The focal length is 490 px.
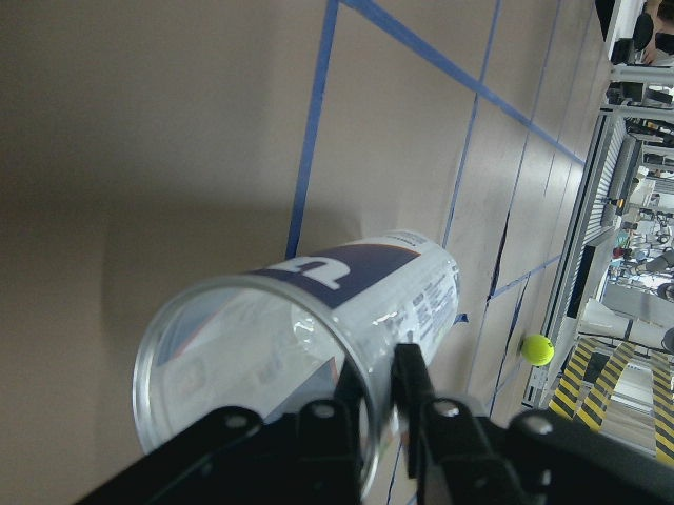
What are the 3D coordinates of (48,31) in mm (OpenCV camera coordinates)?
(-83, -62, 137)

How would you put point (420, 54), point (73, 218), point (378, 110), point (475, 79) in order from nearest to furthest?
point (73, 218) < point (378, 110) < point (420, 54) < point (475, 79)

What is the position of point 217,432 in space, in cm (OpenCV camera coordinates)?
(-2.7, 3.8, 10.4)

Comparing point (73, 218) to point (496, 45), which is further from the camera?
point (496, 45)

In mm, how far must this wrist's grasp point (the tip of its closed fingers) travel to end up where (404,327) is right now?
28

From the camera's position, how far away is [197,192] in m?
0.198

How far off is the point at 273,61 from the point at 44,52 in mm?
97

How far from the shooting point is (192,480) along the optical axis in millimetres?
93

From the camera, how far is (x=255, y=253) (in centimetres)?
23.8

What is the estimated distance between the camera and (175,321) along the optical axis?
0.558 feet

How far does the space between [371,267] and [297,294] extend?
56 mm

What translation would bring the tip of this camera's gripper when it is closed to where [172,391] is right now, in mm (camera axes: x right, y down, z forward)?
(-74, 13, 20)

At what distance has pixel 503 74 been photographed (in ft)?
1.611

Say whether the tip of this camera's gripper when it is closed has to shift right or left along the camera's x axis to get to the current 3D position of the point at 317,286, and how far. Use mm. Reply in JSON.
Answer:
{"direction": "left", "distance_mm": 21}

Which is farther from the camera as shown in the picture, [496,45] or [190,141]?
[496,45]

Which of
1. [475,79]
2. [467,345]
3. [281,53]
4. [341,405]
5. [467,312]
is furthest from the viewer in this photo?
[467,345]

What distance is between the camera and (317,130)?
25.5 cm

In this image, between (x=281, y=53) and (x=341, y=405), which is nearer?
(x=341, y=405)

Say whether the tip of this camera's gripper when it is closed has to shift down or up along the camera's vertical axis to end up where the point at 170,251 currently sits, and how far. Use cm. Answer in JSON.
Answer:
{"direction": "up", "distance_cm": 3.8}

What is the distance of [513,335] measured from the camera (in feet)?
3.071

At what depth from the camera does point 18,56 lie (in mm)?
133

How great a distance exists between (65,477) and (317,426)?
0.129 meters

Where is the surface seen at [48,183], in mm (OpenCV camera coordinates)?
(-89, -20, 148)

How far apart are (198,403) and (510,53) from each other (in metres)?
0.456

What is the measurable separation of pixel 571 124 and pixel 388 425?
899mm

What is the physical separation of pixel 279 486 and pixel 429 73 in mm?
322

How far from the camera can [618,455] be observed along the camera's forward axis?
3.75 inches
